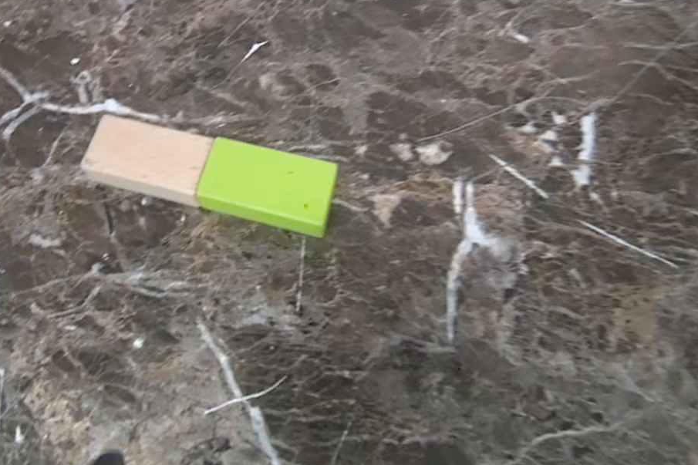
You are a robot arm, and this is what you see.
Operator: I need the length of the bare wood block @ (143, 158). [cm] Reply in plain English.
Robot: Estimated 5.8 cm.
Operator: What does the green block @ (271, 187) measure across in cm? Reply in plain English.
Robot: Around 3.2 cm, I'd say.
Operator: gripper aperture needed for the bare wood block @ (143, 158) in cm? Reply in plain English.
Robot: Probably around 3.2 cm.
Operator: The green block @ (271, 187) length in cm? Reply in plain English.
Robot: I make the green block @ (271, 187) about 6.0 cm.
